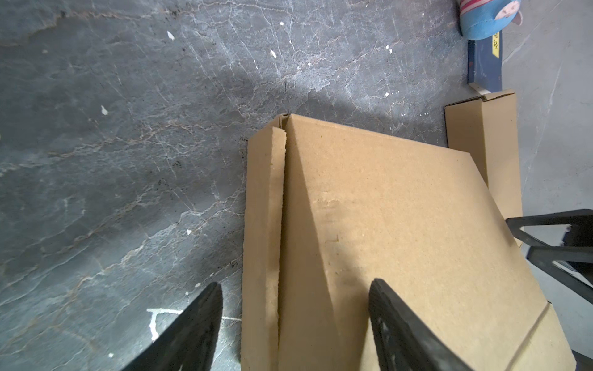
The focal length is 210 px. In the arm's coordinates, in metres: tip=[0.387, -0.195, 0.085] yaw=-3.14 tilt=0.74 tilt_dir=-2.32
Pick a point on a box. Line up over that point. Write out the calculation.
Box: pixel (388, 207)
Going straight down, the gripper lands at: (268, 275)
Offset right in the image ≈ 0.072 m
Offset up in the image ≈ 0.033 m
Image right, in the arm's axes = (cos(yaw), sin(yaw)) = (cos(-3.14), sin(-3.14)) = (-1.000, -0.002)
Image up, in the arm's axes = (-sin(yaw), cos(yaw)) = (0.002, -1.000)
Move = offset right * image right + offset up * image up = 0.072 * (-1.000, -0.002) + 0.033 * (0.002, -1.000) = (-0.072, -0.033) m
Goal = tip + move = (0.387, -0.195) + (-0.072, -0.033) = (0.315, -0.228) m
Length of the move = sqrt((-0.072)^2 + (-0.033)^2) = 0.079 m
Already lined up (within 0.02 m)? 0.079 >= 0.02, so no
